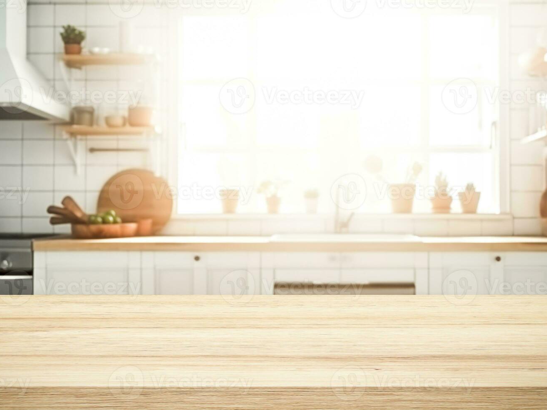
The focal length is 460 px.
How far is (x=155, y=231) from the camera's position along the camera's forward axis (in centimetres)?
286

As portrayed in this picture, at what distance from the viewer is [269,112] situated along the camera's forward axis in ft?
10.00

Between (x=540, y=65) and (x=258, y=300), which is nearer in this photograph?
(x=258, y=300)

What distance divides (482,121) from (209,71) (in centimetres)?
184

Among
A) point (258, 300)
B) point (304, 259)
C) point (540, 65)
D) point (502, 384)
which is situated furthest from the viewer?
point (540, 65)

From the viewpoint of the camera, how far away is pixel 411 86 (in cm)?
302

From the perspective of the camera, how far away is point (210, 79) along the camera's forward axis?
9.84 feet

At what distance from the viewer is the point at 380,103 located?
3045mm

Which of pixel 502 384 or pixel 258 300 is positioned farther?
pixel 258 300

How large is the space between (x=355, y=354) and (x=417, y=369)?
74mm

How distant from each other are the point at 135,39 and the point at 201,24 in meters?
0.44

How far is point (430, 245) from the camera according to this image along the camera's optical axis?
2.22 m

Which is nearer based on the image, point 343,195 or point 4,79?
point 4,79

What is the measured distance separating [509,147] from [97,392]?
3037 mm

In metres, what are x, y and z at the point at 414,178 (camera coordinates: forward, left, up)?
(2.95, -0.89, 0.17)

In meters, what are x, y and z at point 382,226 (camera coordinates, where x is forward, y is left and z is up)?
(2.91, -0.69, -0.13)

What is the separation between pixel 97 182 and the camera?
292 centimetres

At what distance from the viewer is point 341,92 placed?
297 cm

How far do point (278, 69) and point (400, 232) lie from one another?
4.34 feet

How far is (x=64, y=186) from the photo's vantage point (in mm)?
2918

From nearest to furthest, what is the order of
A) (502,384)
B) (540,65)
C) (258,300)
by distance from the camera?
1. (502,384)
2. (258,300)
3. (540,65)

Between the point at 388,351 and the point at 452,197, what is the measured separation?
259cm

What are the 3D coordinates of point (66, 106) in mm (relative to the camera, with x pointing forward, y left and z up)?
(2797, 1266, 602)
